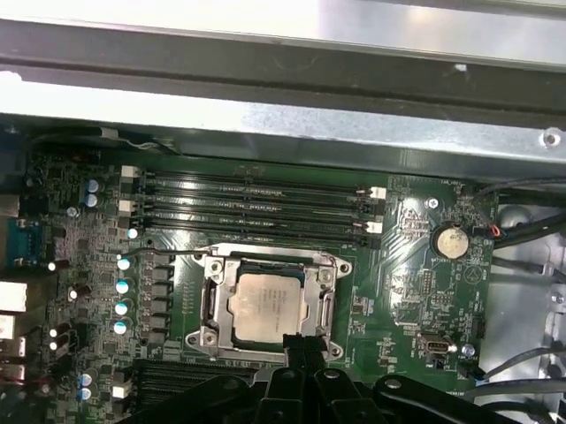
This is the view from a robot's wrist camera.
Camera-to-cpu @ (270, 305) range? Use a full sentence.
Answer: The estimated depth of the cpu @ (270, 305) from the camera is 222mm.
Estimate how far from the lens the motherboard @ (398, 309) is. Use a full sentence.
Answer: From the look of it, the motherboard @ (398, 309) is 231mm from the camera.
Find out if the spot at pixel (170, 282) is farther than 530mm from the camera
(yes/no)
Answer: no
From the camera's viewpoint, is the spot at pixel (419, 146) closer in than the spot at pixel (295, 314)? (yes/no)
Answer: yes
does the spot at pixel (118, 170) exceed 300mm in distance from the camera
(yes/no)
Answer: no
